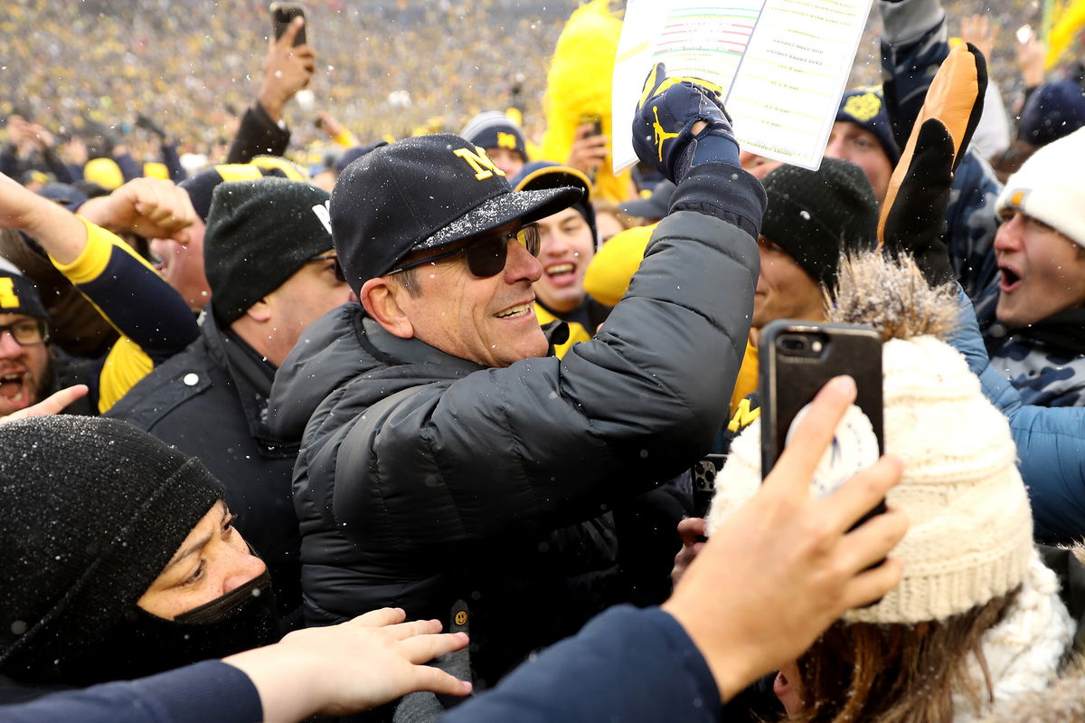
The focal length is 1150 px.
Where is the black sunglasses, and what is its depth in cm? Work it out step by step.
Location: (485, 252)
Opposite edges: (386, 275), (538, 240)
Span in the image = sqrt((538 - 386)**2 + (275 - 240)**2) = 156 px
True span ~ 15.9 cm
Depth = focal length * true span / span in the image = 1150 * 15.9 / 156 = 117.2 cm
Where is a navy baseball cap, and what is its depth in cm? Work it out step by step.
Location: (424, 201)
Opposite edges: (333, 221), (580, 190)
Span in the image = sqrt((580 - 333)**2 + (221 - 190)**2) = 249 px
True span ~ 25.0 cm
Depth = focal length * true span / span in the image = 1150 * 25.0 / 249 = 115.5 cm
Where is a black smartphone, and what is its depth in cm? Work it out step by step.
Location: (803, 380)
Opposite edges: (801, 321), (859, 523)
Span in the image = sqrt((859 - 801)**2 + (523 - 321)**2) = 210 px
True span ~ 13.6 cm
Depth = focal length * true span / span in the image = 1150 * 13.6 / 210 = 74.5 cm
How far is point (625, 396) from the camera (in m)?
0.94
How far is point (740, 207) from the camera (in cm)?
101.8
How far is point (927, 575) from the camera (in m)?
0.82
